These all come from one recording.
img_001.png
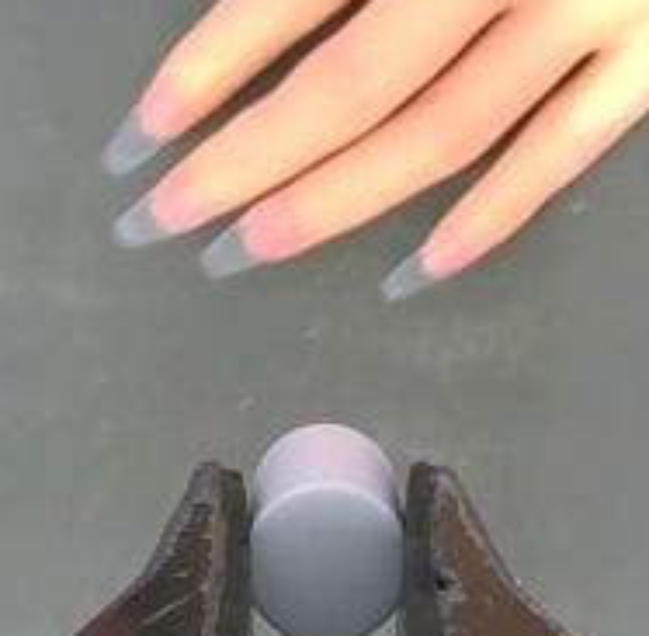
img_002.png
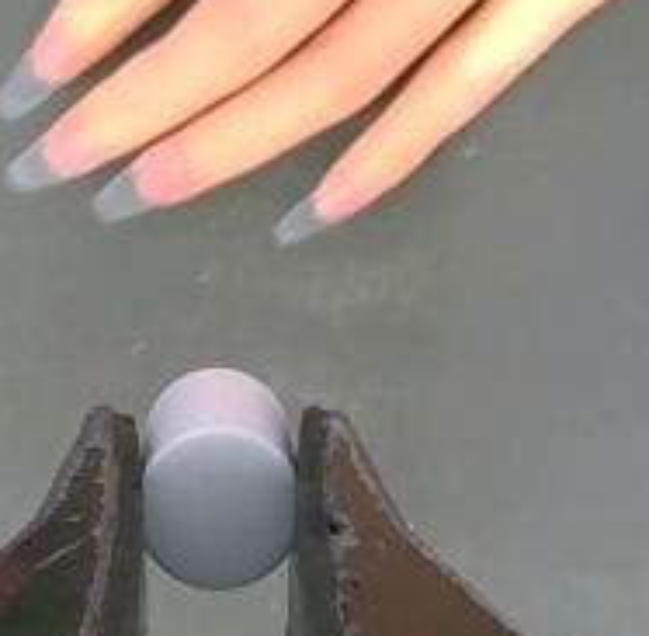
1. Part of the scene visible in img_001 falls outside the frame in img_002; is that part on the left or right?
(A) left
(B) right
(A) left
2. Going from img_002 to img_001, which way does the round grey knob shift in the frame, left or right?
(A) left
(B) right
(B) right
